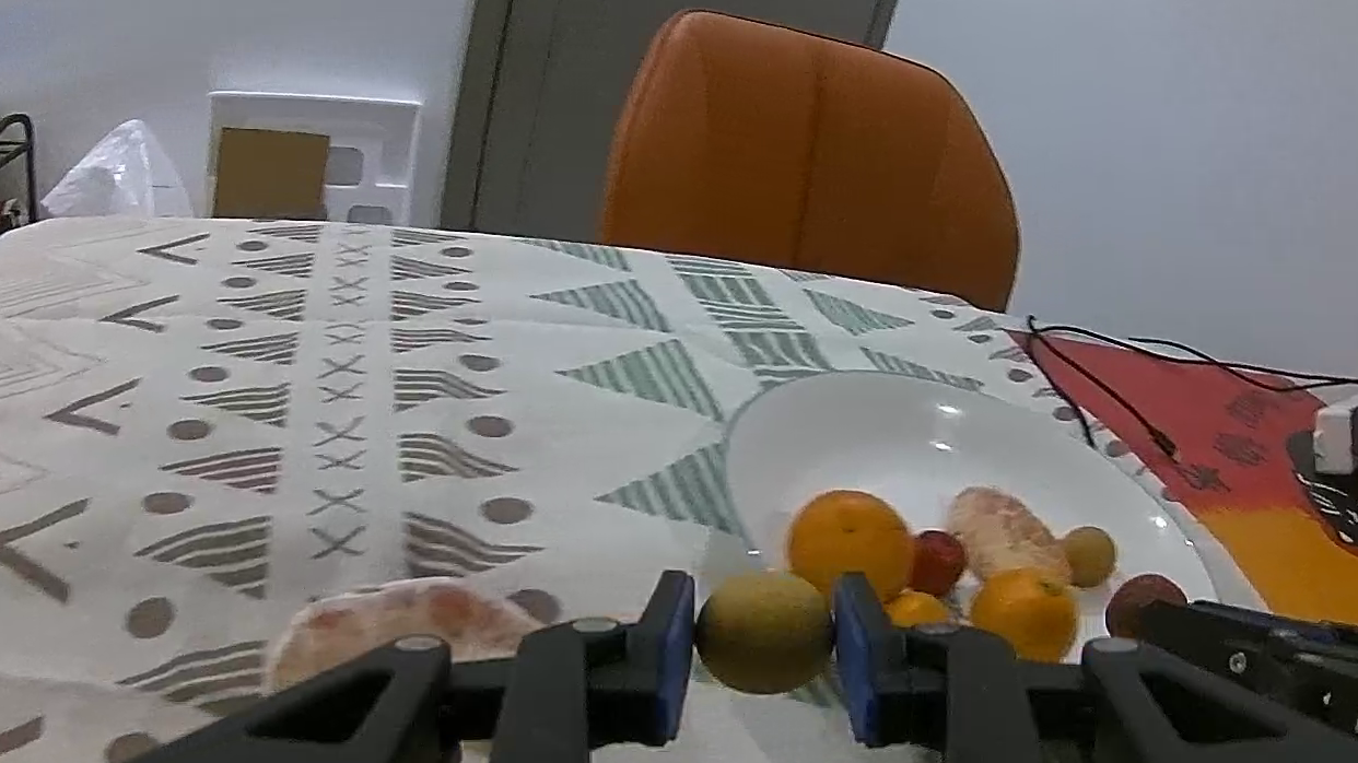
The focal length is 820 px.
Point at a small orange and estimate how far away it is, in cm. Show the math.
Position in the image: (842, 533)
Endpoints: (789, 538), (911, 550)
Span in the image = √((911 - 789)² + (550 - 538)²) = 123 px
Physical span ≈ 4.1 cm
Distance from the camera = focal length × physical span / span in the image = 820 × 4.1 / 123 = 27.3 cm
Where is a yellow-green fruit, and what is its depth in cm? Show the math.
Position in the image: (763, 632)
Endpoints: (763, 572), (763, 693)
Span in the image = 693 - 572 = 121 px
Physical span ≈ 2.1 cm
Distance from the camera = focal length × physical span / span in the image = 820 × 2.1 / 121 = 14.2 cm
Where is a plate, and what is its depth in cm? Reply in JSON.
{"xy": [902, 439], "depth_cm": 36.1}
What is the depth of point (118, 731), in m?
0.15
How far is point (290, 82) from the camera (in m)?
1.33
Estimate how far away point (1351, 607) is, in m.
0.39
